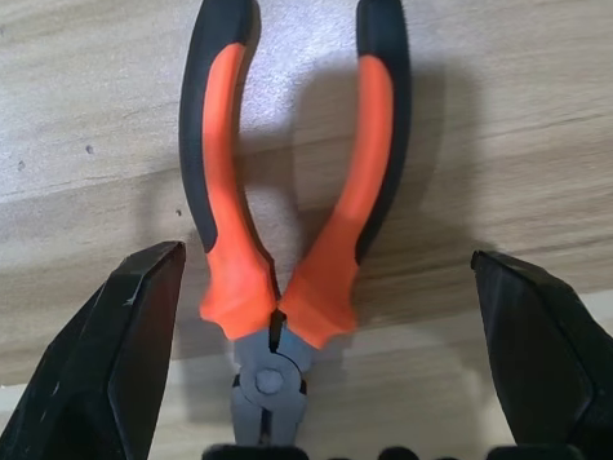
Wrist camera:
Let me know the depth of the point at (232, 275). A rough figure will do.
=> The depth of the point at (232, 275) is 0.13 m.
Between the point at (528, 408) and the pliers near (225, 172), how far is it? A rough figure will do.
=> The 3D distance between the pliers near (225, 172) and the point at (528, 408) comes to 0.09 m.
hey which is further back, the point at (528, 408) or the point at (368, 132)
=> Measured from the camera, the farther of the point at (528, 408) and the point at (368, 132) is the point at (368, 132).
Depth to the pliers near (225, 172), please. A rough figure will do.
=> From where the picture was taken, the pliers near (225, 172) are about 0.13 m away.
What distance separates the point at (453, 190) from the camera? A rough figure will do.
=> The distance between the camera and the point at (453, 190) comes out to 0.15 m.
What distance is there between the point at (232, 275) and the point at (608, 270)? A rough figure will do.
=> The distance separating the point at (232, 275) and the point at (608, 270) is roughly 0.11 m.
Find out if the point at (608, 270) is farther than 0.1 m from the camera
=> yes
Compute the depth of the point at (457, 125) in camera coordinates. A rough figure will do.
=> Relative to the camera, the point at (457, 125) sits at a depth of 0.14 m.
